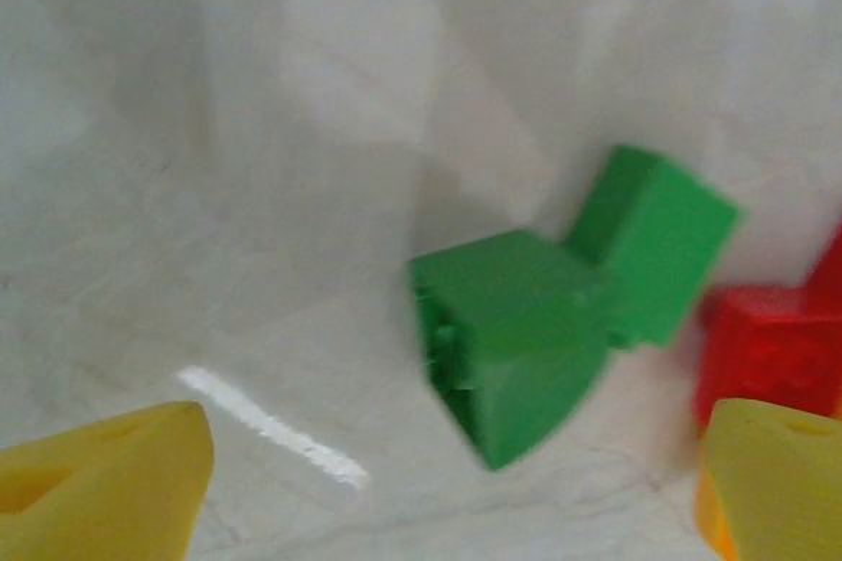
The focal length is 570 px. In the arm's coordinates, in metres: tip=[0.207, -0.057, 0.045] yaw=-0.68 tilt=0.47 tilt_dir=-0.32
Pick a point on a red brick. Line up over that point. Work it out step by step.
Red brick: pixel (808, 330)
Going straight down, the gripper lands at: (389, 339)
Gap right in the picture ~ 0.103 m
Gap up in the picture ~ -0.010 m
Picture right, in the arm's axes = (cos(yaw), sin(yaw)) = (cos(-0.68), sin(-0.68)) = (0.778, -0.629)
Picture up, in the arm's axes = (-sin(yaw), cos(yaw)) = (0.629, 0.778)
Move = gap right * picture right + gap up * picture up = 0.103 * (0.778, -0.629) + (-0.010) * (0.629, 0.778) = (0.074, -0.073) m
Target = tip + move = (0.207, -0.057) + (0.074, -0.073) = (0.281, -0.130) m
Distance to move = sqrt(0.074**2 + (-0.073)**2) = 0.104 m
Already lined up (within 0.02 m)? 0.104 >= 0.02, so no
